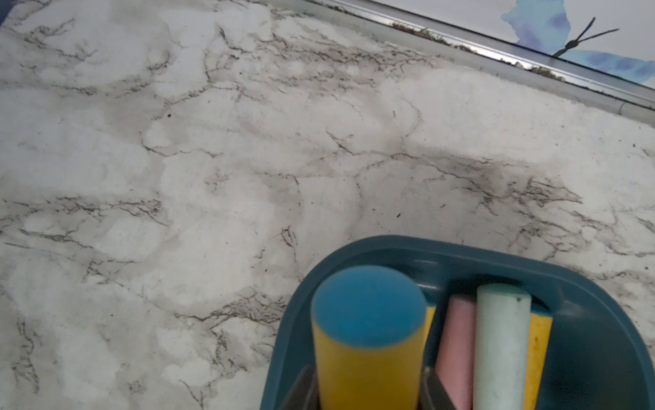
Estimate the camera's range to pixel (577, 94). Give it in metres. Leave out the unit. 0.223
how far away is pixel (167, 143) from the camera in this shot
Give it in metres. Leave out the unit. 0.231
Pixel (357, 41) — depth? Give it in metres. Leave out the unit. 0.239
If I'm looking through this camera, how far away is pixel (146, 127)? Give it in metres. Leave out the unit. 0.235
What's the 3D distance pixel (146, 127) to pixel (577, 94)? Give it in metres. Leave out the unit. 0.322
From pixel (286, 92), how far is pixel (206, 115)? Give it in metres. Leave out the unit. 0.058
Let me know the depth of pixel (286, 92). Give it in metres. Leave out the unit. 0.233
Quick one: depth of pixel (206, 115)? Give it in metres. Leave out the unit. 0.234
